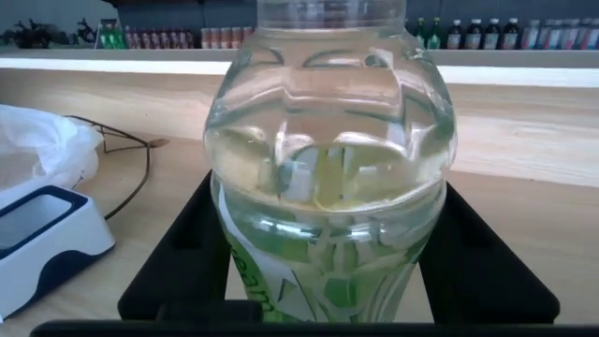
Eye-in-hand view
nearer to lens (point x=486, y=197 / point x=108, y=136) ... point x=486, y=197
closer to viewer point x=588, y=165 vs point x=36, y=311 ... point x=36, y=311
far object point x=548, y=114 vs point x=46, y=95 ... point x=46, y=95
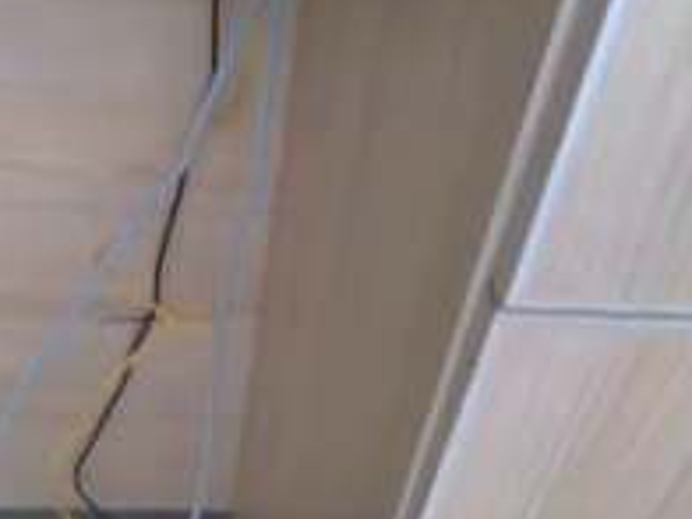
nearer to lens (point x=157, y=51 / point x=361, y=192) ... point x=361, y=192
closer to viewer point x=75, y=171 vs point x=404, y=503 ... point x=404, y=503
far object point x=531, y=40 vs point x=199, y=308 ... point x=199, y=308
